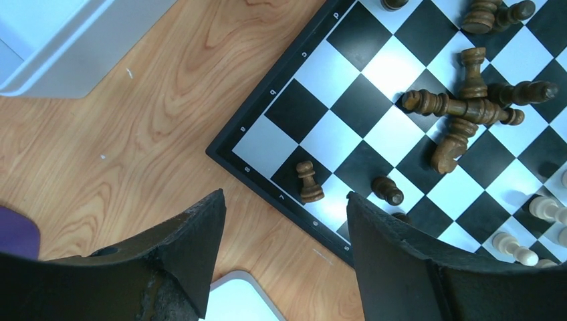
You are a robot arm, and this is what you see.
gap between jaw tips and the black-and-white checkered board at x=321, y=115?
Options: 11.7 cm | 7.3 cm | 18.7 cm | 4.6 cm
7.3 cm
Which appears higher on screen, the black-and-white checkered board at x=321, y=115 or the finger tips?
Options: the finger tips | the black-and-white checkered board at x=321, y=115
the black-and-white checkered board at x=321, y=115
